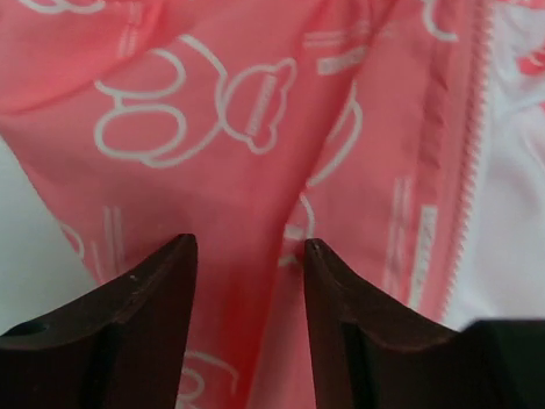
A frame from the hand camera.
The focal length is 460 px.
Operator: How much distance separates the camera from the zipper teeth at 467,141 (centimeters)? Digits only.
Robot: 14.7
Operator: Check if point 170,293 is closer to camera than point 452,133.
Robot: Yes
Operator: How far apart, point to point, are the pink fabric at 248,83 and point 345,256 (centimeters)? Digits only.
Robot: 6.5
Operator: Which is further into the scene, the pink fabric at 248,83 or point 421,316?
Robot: pink fabric at 248,83
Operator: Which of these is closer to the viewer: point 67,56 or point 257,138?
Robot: point 67,56
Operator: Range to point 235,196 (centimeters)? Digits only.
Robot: 14.8
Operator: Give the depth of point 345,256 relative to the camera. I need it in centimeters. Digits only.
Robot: 15.1
